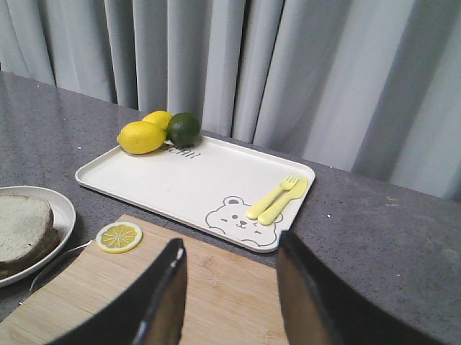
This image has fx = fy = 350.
[request] Is the round white plate at column 63, row 208 located up or down from the lime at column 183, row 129, as seen in the picture?
[reply] down
[request] Which side of the lime is the round white plate at column 63, row 208 on in the image, left or right?
[reply] left
[request] Which way across the photo must the round white plate at column 63, row 208 be dragged so that it reaches the tray at column 204, row 186? Answer right or left.
[reply] right
[request] is a 3 centimetres opening between the fingers too small for the lime?
[reply] Yes
[request] To get the lime to the tray at column 204, row 186, which way does it have to go in the frame: down or up?
[reply] down
